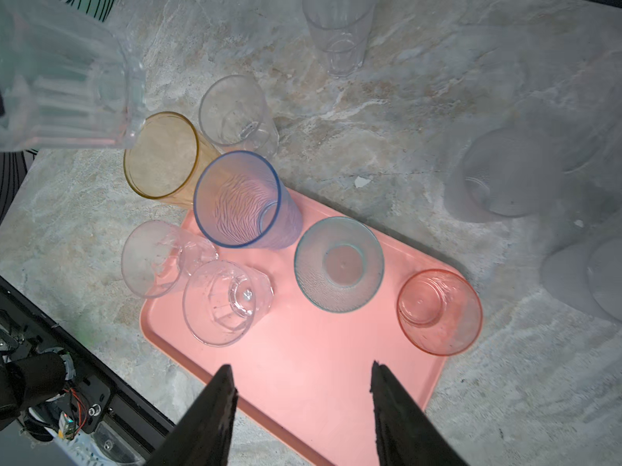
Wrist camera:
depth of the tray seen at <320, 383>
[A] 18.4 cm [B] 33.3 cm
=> B
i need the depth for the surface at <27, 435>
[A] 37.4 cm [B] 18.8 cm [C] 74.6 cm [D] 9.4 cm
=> A
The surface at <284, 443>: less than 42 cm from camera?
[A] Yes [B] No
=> A
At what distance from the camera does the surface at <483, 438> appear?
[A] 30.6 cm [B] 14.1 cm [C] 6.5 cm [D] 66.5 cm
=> A
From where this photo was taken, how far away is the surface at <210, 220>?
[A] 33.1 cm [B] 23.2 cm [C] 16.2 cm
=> B
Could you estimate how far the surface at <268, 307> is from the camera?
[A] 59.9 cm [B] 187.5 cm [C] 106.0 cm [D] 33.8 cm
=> D
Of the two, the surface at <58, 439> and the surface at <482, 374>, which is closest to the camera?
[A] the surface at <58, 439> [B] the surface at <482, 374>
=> B
